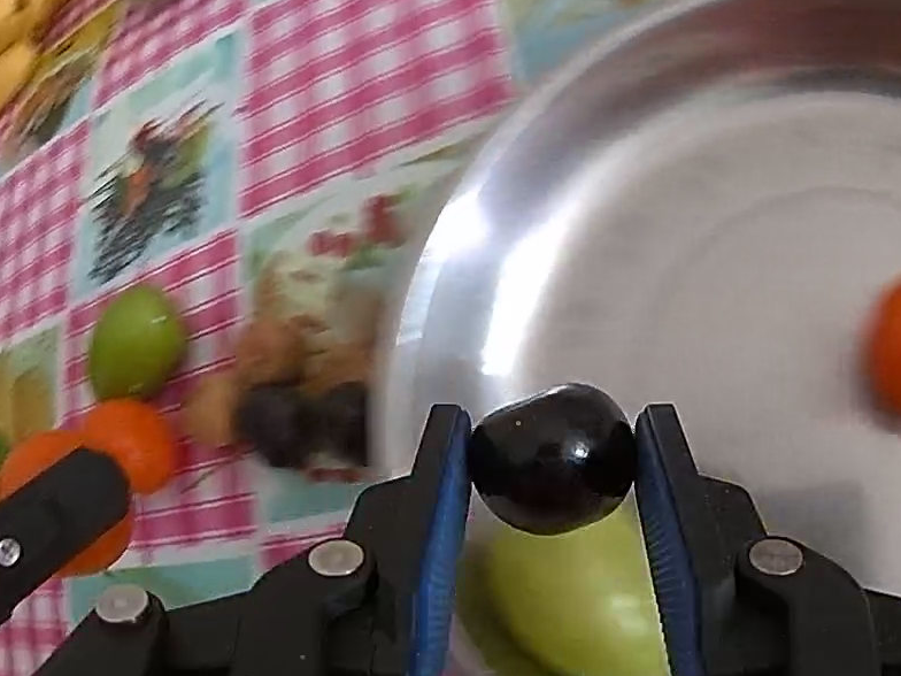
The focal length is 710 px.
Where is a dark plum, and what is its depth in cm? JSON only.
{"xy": [551, 459], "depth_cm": 10.8}
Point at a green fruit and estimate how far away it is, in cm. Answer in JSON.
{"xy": [136, 345], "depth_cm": 22.9}
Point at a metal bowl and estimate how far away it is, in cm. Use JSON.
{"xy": [692, 220], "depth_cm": 20.7}
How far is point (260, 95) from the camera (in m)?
0.298
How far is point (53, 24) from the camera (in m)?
0.443
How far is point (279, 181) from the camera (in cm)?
27.2
